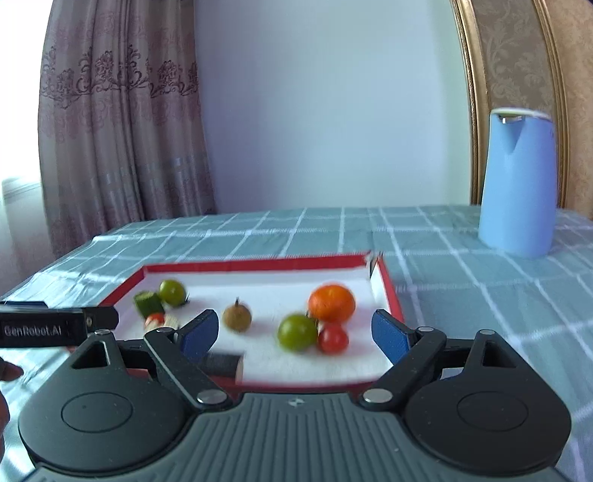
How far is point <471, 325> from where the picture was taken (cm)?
23.1 centimetres
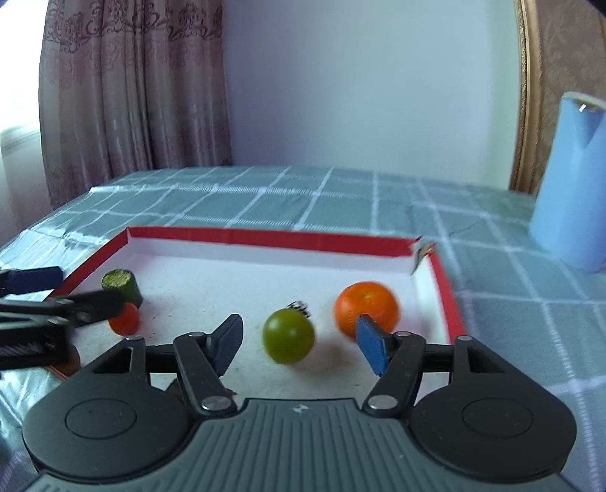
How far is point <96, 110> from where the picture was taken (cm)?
68.2 centimetres
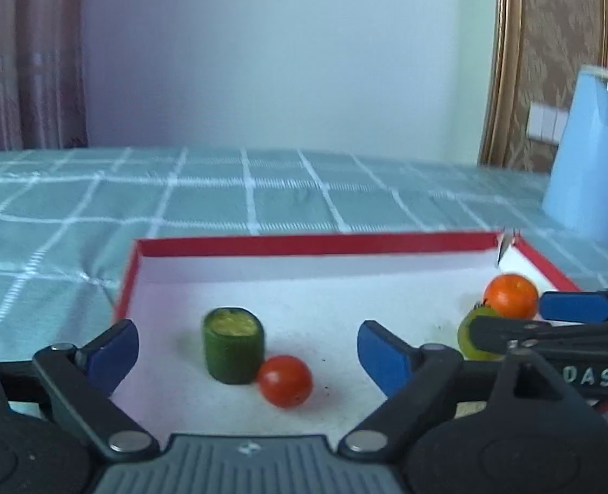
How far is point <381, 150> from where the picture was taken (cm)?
112.6 centimetres
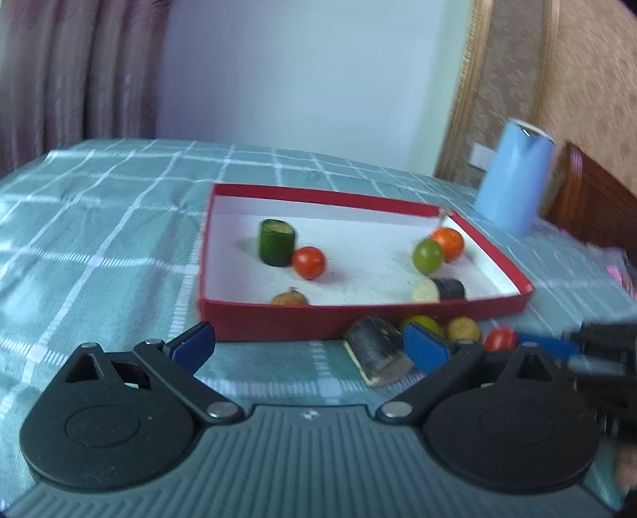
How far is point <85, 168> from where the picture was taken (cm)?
36.6 centimetres
